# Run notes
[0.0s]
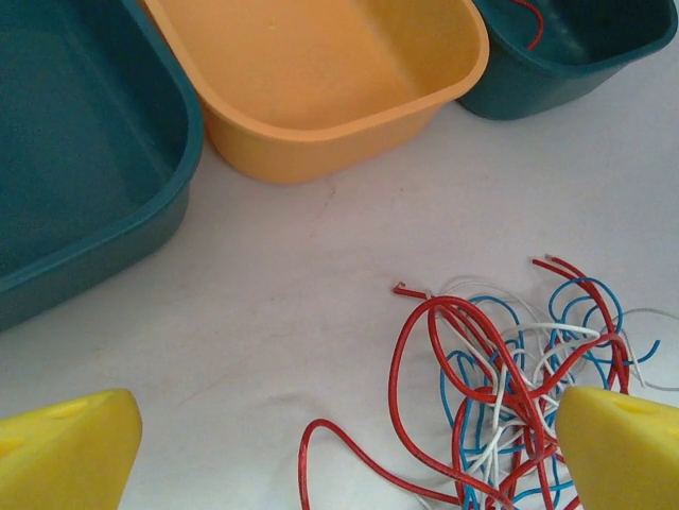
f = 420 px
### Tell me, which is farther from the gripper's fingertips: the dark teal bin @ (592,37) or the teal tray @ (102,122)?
dark teal bin

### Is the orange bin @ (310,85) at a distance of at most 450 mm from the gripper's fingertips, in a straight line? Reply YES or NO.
YES.

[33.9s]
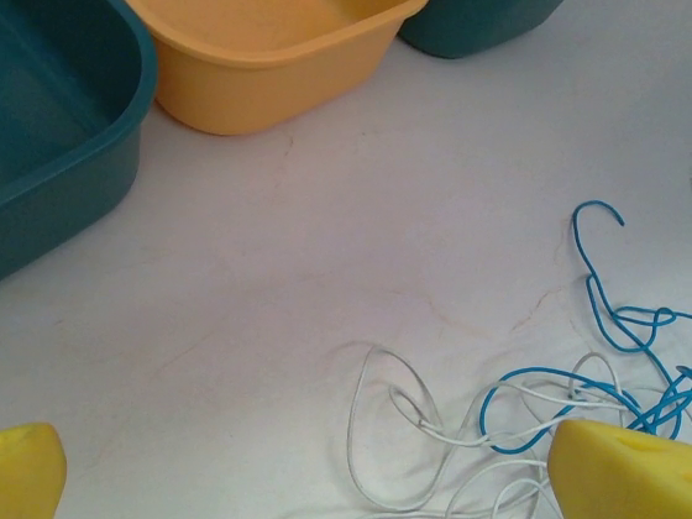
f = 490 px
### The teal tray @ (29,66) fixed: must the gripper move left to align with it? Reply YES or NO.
YES.

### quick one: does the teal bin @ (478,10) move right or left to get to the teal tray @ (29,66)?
left

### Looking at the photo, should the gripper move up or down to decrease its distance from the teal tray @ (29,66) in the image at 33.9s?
up

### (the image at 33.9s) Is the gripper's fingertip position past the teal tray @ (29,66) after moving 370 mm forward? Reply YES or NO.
YES.

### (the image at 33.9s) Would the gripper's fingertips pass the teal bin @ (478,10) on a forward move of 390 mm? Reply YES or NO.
YES.

